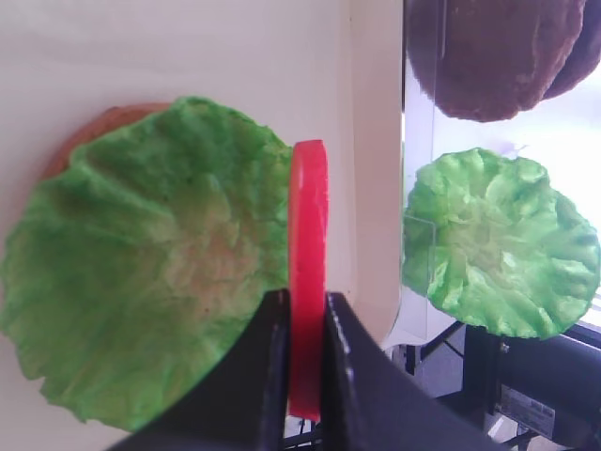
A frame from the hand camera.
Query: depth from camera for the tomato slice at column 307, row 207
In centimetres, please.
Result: Estimated at 10.4 centimetres.
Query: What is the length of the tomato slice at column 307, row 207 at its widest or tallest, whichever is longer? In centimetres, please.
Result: 6.5 centimetres end to end.
